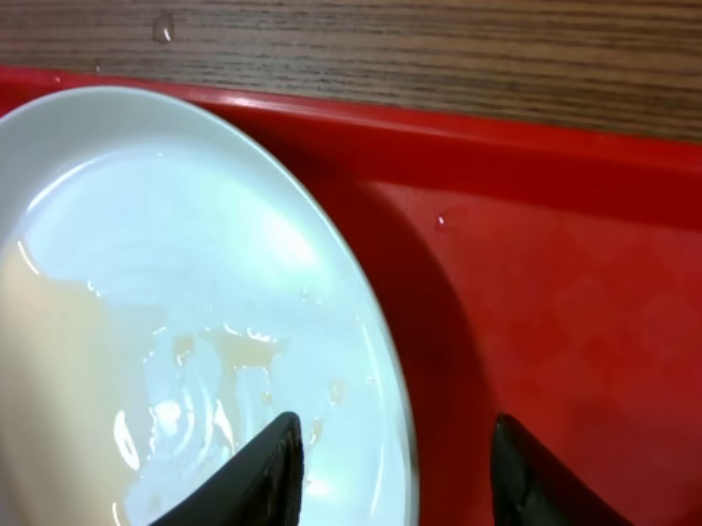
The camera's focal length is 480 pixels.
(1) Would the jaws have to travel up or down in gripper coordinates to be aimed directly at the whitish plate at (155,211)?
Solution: Up.
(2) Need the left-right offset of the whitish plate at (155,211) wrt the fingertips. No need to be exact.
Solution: Left 7 cm.
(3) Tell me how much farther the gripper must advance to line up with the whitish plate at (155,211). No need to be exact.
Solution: 5 cm.
